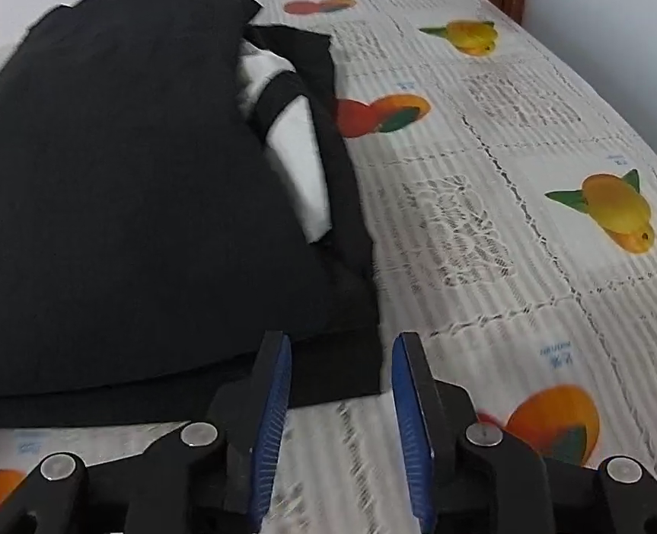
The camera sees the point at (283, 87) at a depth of 8.7 in.
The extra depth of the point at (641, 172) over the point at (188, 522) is 8.2 in.
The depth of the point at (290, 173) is 7.6 in.
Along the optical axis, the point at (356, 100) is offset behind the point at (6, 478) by 6.4 in.
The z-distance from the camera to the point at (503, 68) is 14.1 in.
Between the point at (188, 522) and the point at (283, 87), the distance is 8.1 in.
